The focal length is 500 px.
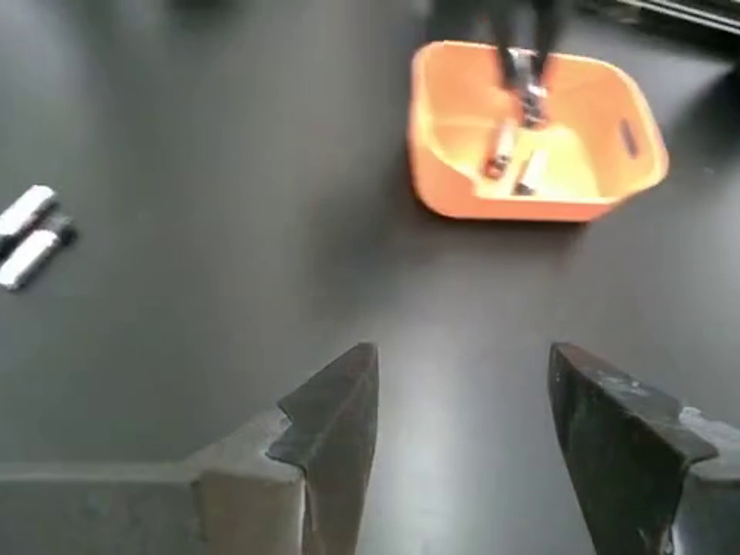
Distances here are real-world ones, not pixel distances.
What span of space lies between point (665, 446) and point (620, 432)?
0.010 metres

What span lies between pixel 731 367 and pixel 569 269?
0.131 meters

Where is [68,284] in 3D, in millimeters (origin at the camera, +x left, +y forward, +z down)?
(155, 271, 4)

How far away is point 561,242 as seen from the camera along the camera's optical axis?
33.4 cm

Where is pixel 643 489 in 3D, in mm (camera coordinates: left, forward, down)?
(-37, 65, 29)

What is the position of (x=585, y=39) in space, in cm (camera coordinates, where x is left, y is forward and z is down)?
(-19.3, 43.5, -21.4)

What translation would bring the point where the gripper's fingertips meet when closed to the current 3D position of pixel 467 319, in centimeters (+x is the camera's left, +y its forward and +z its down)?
(-4.0, 19.1, 0.6)

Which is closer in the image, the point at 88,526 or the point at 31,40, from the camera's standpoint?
the point at 88,526

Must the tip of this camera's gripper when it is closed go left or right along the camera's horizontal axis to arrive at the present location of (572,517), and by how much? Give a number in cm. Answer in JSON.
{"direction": "right", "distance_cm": 9.0}

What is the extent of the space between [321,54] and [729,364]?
14.15 inches

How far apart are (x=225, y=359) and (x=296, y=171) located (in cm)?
12.6

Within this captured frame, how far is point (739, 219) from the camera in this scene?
0.378m

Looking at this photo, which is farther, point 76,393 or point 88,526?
point 76,393

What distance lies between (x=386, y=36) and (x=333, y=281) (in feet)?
0.695

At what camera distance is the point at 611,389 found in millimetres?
77

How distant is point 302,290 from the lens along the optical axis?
29.0 centimetres

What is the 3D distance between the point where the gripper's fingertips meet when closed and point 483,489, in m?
0.182

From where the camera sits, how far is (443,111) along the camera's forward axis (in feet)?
1.157

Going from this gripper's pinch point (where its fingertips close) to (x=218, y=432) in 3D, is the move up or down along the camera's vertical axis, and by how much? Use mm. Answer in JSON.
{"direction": "down", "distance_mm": 57}

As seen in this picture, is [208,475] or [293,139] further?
[293,139]

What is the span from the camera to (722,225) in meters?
0.371

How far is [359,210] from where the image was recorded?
1.042 ft

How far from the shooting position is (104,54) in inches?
13.19

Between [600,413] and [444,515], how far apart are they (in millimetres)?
202

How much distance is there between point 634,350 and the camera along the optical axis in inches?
12.27
